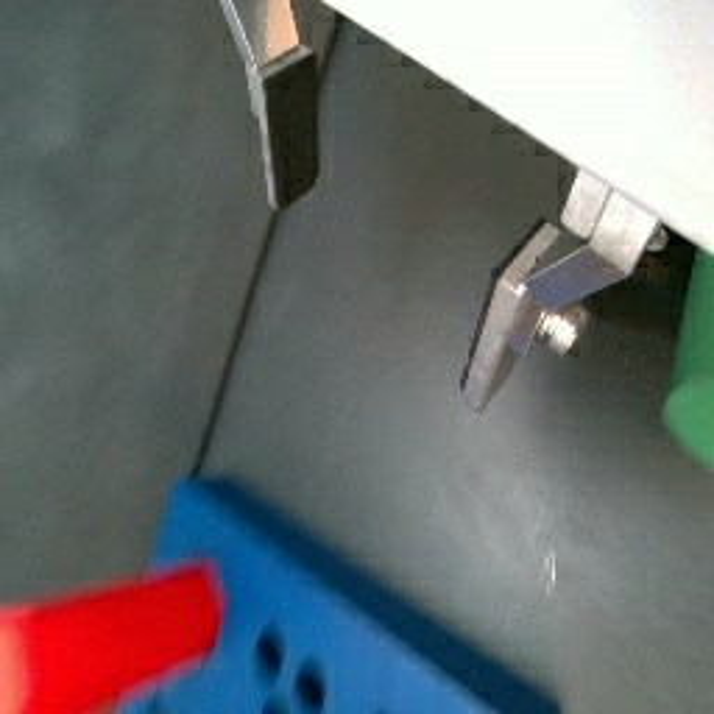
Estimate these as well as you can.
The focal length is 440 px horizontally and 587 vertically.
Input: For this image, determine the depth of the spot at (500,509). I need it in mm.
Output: 235mm.
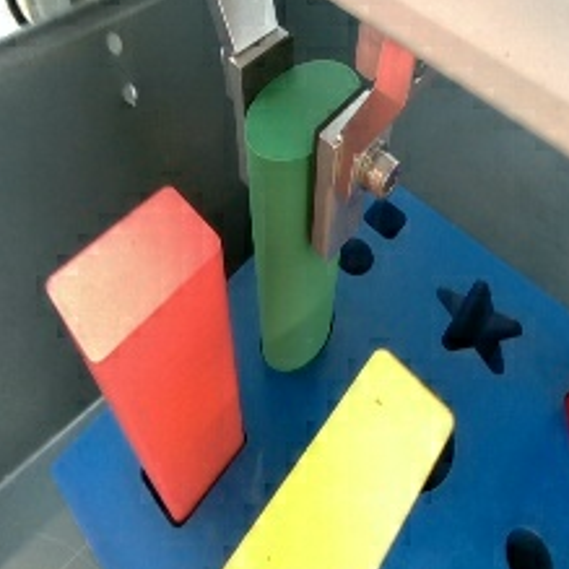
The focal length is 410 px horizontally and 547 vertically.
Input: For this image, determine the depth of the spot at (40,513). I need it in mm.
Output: 217mm.
